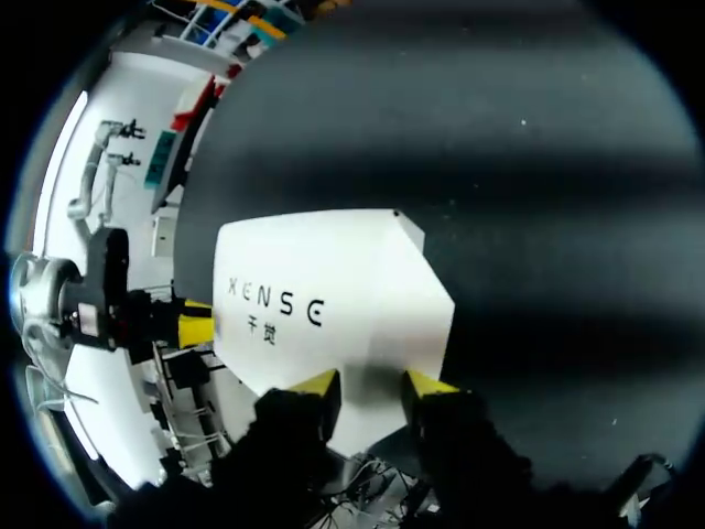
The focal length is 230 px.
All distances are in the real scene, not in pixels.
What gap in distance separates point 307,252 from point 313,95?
21.8 centimetres

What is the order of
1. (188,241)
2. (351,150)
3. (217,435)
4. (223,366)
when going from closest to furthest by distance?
(351,150), (188,241), (223,366), (217,435)

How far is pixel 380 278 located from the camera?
110 mm

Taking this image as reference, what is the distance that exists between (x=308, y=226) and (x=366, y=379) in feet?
0.306

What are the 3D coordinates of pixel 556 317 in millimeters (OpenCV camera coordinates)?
(109, 20, 99)

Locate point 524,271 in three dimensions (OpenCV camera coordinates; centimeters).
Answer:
(9.0, -0.7, 11.0)

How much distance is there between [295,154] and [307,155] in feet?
0.069

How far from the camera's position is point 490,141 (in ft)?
0.379

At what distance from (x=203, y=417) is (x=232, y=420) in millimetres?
1501

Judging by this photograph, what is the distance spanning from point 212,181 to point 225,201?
11.2 cm

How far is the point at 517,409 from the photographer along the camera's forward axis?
10.8 cm

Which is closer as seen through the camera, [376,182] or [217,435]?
[376,182]

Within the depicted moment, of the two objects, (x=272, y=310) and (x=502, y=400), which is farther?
(x=272, y=310)

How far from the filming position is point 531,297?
0.108 metres

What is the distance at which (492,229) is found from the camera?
12.0cm

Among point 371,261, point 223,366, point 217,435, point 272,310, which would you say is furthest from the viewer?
point 217,435

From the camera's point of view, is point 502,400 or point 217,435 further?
point 217,435

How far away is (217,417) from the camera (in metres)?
2.295

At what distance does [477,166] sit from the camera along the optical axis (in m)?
0.122

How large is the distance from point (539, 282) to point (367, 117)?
18.3 cm

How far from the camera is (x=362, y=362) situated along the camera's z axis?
0.377 feet

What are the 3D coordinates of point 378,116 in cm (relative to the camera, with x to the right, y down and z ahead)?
(0.8, -14.1, 15.8)

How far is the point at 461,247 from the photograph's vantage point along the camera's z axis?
5.12 inches
